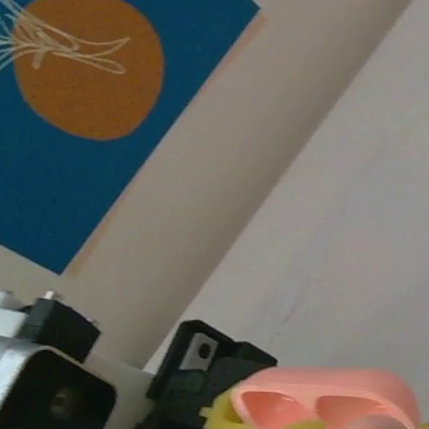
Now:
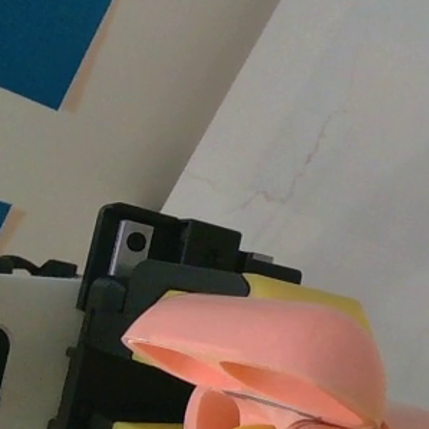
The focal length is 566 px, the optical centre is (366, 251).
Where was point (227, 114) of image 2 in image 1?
[214, 285]
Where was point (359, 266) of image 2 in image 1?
hidden
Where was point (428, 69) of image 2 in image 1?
[391, 243]
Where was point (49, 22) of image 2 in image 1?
[69, 201]
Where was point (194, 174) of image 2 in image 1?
hidden
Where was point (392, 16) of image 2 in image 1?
[363, 204]
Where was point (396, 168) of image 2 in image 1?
[363, 324]
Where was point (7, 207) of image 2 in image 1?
out of view
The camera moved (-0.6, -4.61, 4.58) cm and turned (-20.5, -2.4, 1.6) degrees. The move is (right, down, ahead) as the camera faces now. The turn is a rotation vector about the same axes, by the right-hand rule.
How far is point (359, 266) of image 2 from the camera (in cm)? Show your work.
Same point in image 1: hidden, so can't triangulate
Estimated depth ~ 40.5 cm
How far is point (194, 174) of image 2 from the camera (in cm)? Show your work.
Same point in image 1: hidden, so can't triangulate
Estimated depth ~ 62.6 cm
